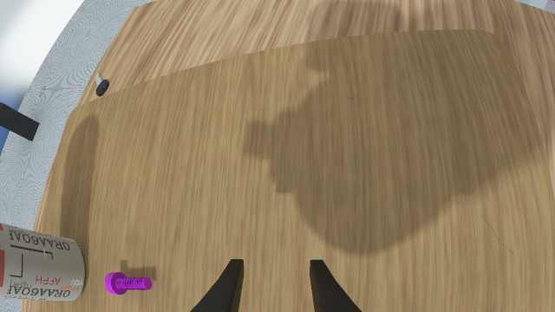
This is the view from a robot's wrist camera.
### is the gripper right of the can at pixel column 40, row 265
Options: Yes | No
Yes

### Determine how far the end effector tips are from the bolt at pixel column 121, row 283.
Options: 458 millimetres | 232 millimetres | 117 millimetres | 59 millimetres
117 millimetres

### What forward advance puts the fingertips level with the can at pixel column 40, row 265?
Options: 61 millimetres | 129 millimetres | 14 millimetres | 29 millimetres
29 millimetres

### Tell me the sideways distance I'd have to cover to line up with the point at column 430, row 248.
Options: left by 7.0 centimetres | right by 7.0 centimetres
right by 7.0 centimetres

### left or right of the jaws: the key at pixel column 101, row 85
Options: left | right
left

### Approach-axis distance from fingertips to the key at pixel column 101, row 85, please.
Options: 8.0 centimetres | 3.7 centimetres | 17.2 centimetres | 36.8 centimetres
17.2 centimetres

